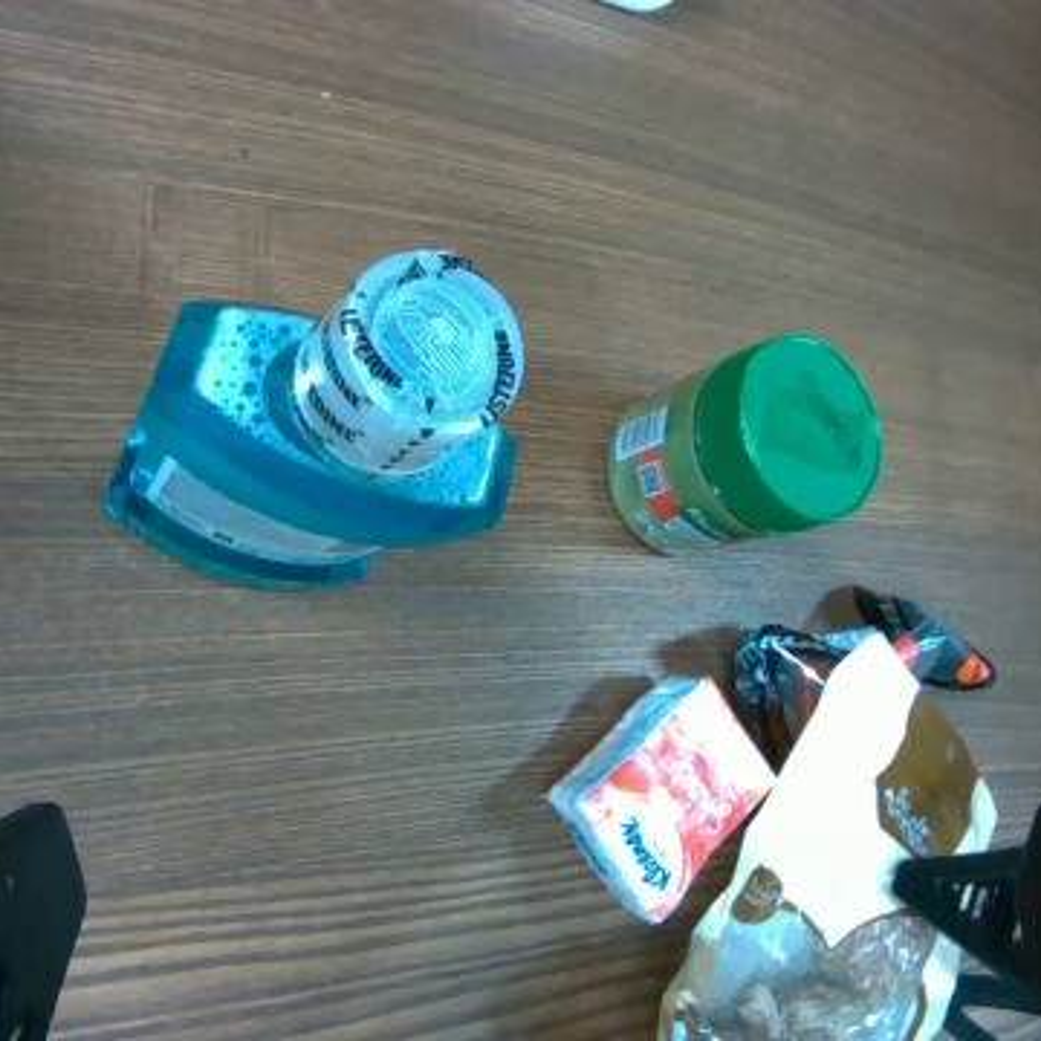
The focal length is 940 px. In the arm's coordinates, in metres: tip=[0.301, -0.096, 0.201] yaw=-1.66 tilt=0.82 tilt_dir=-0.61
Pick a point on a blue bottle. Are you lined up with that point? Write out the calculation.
Blue bottle: pixel (316, 452)
Going straight down, the gripper lands at: (204, 772)
Gap right in the image ≈ -0.008 m, after correcting for the viewing angle (in raw pixels, the point is right of the landing spot)
Gap up in the image ≈ 0.062 m
Image right, in the arm's axes = (cos(yaw), sin(yaw)) = (cos(-1.66), sin(-1.66)) = (-0.089, -0.996)
Image up, in the arm's axes = (-sin(yaw), cos(yaw)) = (0.996, -0.089)
Move = gap right * image right + gap up * image up = -0.008 * (-0.089, -0.996) + 0.062 * (0.996, -0.089) = (0.062, 0.002) m
Goal = tip + move = (0.301, -0.096) + (0.062, 0.002) = (0.363, -0.094) m
Distance to move = sqrt(0.062^2 + 0.002^2) = 0.062 m
Lined up (within 0.02 m)? 0.062 >= 0.02, so no
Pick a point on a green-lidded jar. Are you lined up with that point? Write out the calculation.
Green-lidded jar: pixel (747, 449)
Going straight down, the gripper lands at: (204, 772)
Gap right in the image ≈ 0.144 m
Gap up in the image ≈ 0.103 m
Image right, in the arm's axes = (cos(yaw), sin(yaw)) = (cos(-1.66), sin(-1.66)) = (-0.089, -0.996)
Image up, in the arm's axes = (-sin(yaw), cos(yaw)) = (0.996, -0.089)
Move = gap right * image right + gap up * image up = 0.144 * (-0.089, -0.996) + 0.103 * (0.996, -0.089) = (0.090, -0.153) m
Goal = tip + move = (0.301, -0.096) + (0.090, -0.153) = (0.391, -0.249) m
Distance to move = sqrt(0.090^2 + (-0.153)^2) = 0.178 m
Lined up (within 0.02 m)? 0.178 >= 0.02, so no
